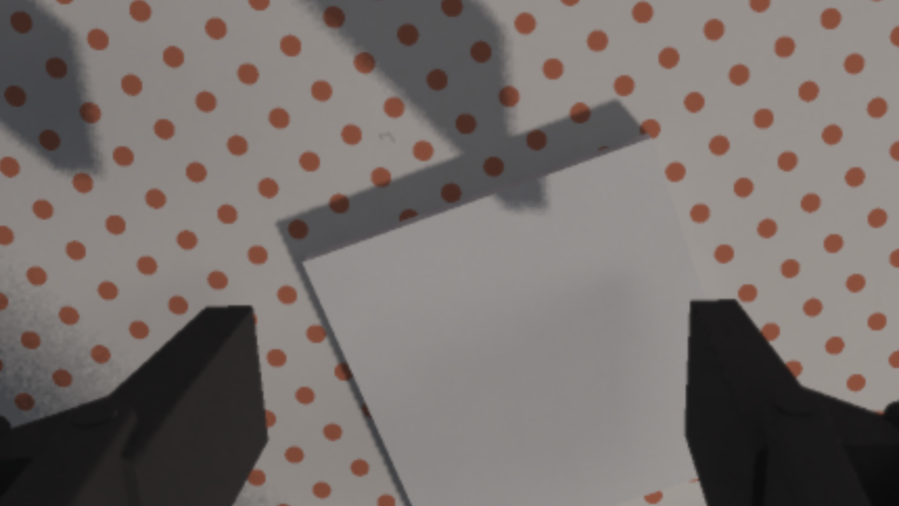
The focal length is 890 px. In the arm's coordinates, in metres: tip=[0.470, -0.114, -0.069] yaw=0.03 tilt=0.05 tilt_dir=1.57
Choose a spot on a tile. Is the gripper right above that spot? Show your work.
Tile: pixel (523, 346)
Going straight down, the gripper lands at: (484, 310)
Error right in the image ~ 0.007 m
Error up in the image ~ -0.007 m
Image right, in the arm's axes = (cos(yaw), sin(yaw)) = (cos(0.03), sin(0.03)) = (1.000, 0.030)
Image up, in the arm's axes = (-sin(yaw), cos(yaw)) = (-0.030, 1.000)
Move = error right * image right + error up * image up = 0.007 * (1.000, 0.030) + (-0.007) * (-0.030, 1.000) = (0.007, -0.007) m
Target = tip + move = (0.470, -0.114) + (0.007, -0.007) = (0.477, -0.121) m
Distance to move = sqrt(0.007**2 + (-0.007)**2) = 0.010 m
Lined up (within 0.02 m)? 0.010 < 0.02, so yes
